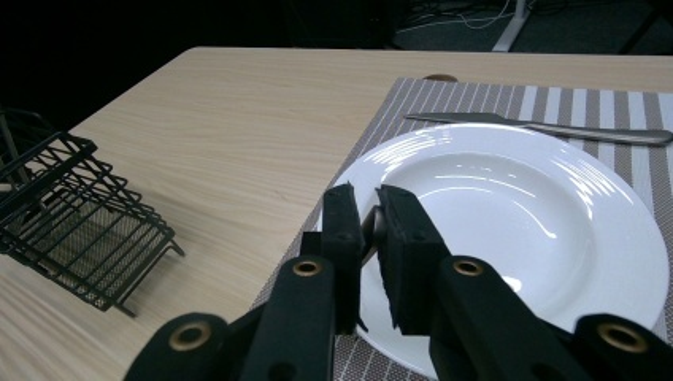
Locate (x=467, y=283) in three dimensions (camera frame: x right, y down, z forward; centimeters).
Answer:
(2.5, 1.7, 6.4)

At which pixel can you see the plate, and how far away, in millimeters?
(540, 215), 256 millimeters

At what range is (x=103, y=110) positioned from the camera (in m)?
0.597

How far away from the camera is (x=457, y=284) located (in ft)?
0.211

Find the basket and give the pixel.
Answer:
[72, 230]

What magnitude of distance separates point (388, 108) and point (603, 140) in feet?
0.696

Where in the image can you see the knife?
[548,127]

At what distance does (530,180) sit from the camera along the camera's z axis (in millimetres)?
266

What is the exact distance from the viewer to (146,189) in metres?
0.404

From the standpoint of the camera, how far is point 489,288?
63 millimetres

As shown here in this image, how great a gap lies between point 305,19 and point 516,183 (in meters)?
1.784

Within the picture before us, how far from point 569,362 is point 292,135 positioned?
0.388 metres

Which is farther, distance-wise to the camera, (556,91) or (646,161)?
(556,91)

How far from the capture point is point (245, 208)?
13.56 inches

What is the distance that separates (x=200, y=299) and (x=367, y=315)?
15.0 cm

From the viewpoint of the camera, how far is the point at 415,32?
1.988 meters

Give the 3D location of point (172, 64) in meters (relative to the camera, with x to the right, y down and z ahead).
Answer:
(-0.325, -0.250, 0.682)

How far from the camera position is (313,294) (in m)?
0.061

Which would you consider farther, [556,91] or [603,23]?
[603,23]

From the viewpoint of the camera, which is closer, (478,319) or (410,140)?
(478,319)
